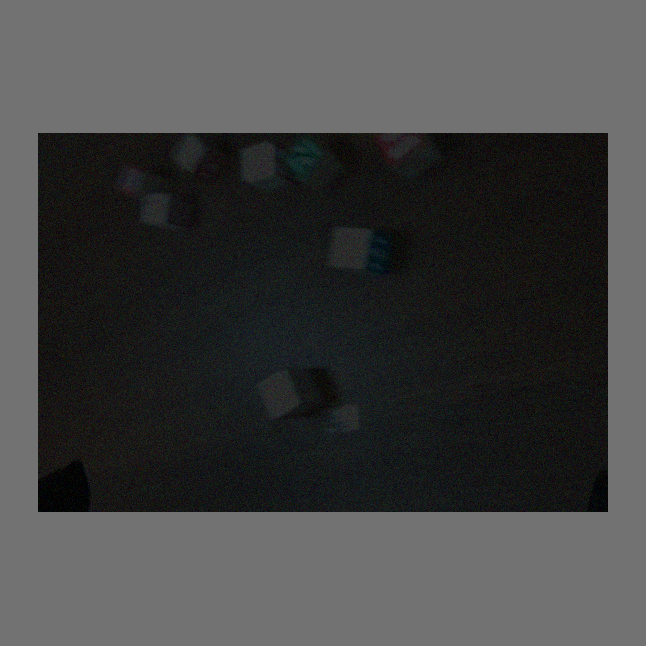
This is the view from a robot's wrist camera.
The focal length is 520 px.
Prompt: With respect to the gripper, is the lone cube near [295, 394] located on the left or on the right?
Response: left

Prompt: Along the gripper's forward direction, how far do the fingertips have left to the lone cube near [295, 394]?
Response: 25.3 centimetres

